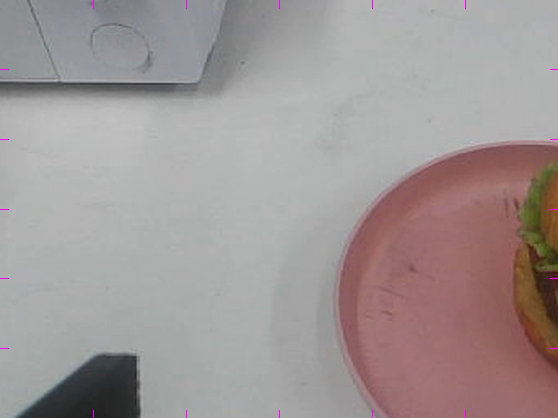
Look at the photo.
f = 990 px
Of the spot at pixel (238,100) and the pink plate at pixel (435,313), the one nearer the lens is the pink plate at pixel (435,313).
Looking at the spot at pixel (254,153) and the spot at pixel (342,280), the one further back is the spot at pixel (254,153).
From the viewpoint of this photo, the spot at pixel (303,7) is 21.7 inches away.
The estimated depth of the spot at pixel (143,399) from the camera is 15.1 inches.
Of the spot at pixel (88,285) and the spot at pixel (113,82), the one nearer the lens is the spot at pixel (88,285).
